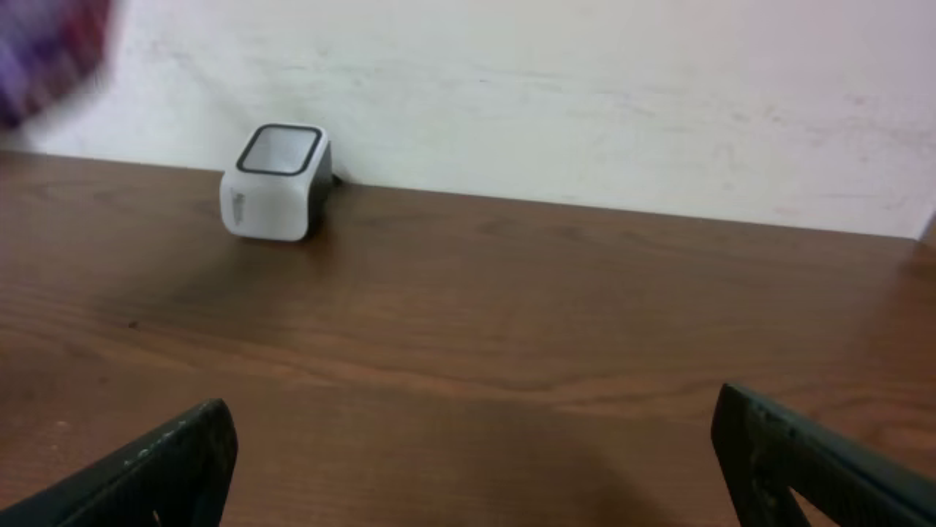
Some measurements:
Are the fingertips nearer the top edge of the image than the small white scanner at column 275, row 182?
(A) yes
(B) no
(B)
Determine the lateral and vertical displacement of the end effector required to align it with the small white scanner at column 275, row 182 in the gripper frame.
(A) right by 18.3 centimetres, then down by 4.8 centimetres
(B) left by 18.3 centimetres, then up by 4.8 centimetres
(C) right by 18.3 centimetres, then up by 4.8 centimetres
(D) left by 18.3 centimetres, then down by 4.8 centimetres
(D)
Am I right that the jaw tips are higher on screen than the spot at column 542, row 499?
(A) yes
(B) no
(A)
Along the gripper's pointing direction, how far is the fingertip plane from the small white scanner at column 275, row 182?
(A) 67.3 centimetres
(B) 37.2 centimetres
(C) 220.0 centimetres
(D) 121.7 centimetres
(B)
